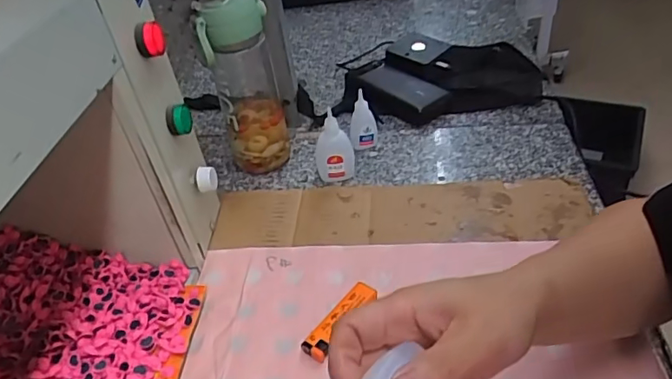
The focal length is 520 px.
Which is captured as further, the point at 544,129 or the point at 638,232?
the point at 544,129

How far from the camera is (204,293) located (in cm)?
48.0

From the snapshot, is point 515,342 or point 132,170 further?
point 132,170

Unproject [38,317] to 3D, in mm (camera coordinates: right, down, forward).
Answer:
(-255, 110, 450)

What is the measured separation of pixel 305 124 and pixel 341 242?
0.245 meters

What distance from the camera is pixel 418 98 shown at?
0.698 metres

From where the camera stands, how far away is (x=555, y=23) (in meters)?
1.728

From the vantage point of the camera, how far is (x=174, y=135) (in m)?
0.477

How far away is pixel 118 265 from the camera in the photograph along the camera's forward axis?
0.494 meters

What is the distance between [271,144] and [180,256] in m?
0.193

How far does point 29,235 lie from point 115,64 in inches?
7.97

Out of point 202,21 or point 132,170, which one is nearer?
point 132,170

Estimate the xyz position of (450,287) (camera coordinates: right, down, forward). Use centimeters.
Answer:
(6.0, 5.1, 27.5)

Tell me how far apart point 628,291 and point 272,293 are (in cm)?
29.3

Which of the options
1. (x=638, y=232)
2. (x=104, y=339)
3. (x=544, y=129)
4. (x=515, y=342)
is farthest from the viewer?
(x=544, y=129)

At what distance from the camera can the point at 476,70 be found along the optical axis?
0.760 metres

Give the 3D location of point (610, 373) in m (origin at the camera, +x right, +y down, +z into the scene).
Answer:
(0.205, 0.137, 0.391)

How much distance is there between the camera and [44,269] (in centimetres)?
47.1

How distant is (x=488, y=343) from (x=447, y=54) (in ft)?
1.922

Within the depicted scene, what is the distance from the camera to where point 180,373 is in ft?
1.387

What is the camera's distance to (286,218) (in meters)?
0.577

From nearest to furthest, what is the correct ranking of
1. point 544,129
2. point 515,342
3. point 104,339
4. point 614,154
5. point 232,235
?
point 515,342, point 104,339, point 232,235, point 544,129, point 614,154

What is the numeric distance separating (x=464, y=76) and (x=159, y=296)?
0.514 meters
